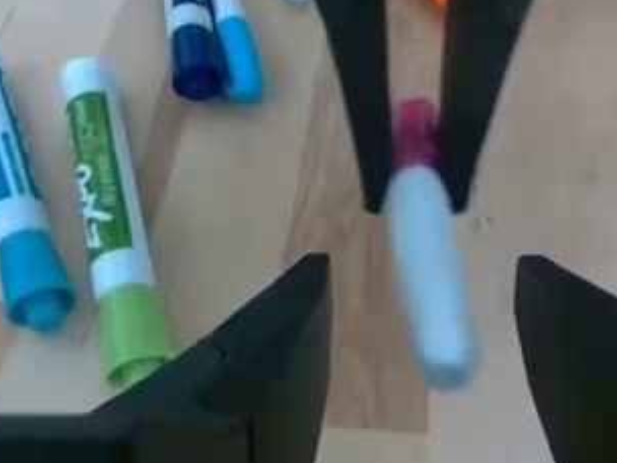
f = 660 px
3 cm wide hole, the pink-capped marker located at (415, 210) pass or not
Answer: yes
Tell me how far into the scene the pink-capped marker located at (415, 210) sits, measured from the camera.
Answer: 11.9 cm or so.
